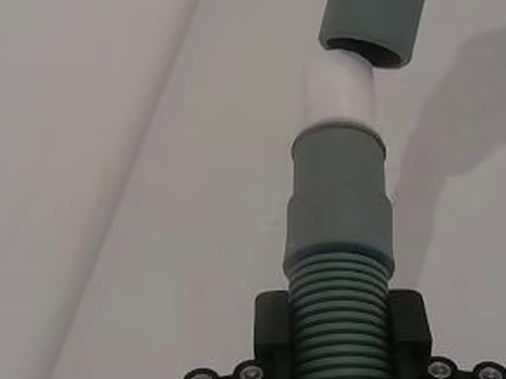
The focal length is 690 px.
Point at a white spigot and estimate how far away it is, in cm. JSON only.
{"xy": [343, 93], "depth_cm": 17.1}
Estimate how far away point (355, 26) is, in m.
0.171
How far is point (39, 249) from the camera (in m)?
0.452
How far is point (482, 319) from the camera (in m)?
0.250
